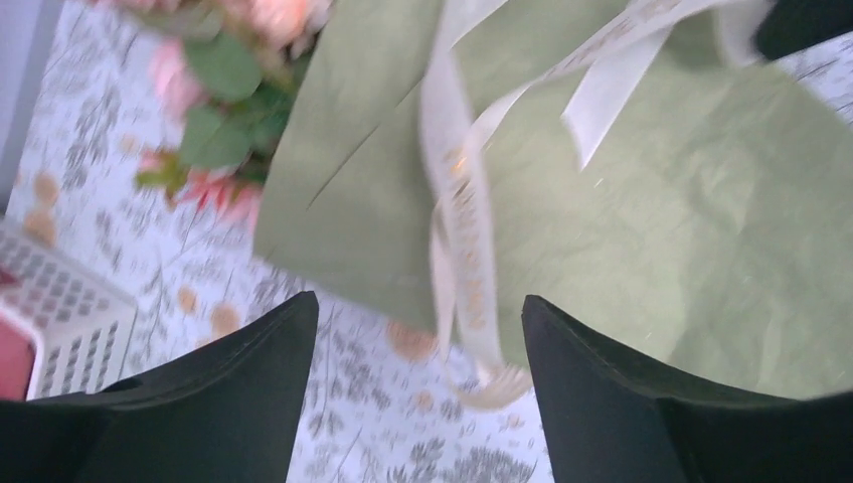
Q1. If I want a cropped picture showing the ribbon at (620, 50) without the bouquet at (232, 55), should I cut from the left or right side?
A: right
B: left
A1. B

Q2. If a gripper meant to grasp the rightmost of the bouquet at (232, 55) or the ribbon at (620, 50) in the image slipped onto the other one, which did it end up grasping?
A: the ribbon
B: the bouquet
A2. B

Q3. To fix the centring error on the white perforated basket at (63, 307), should the camera be rotated left or right?
A: left
B: right
A3. A

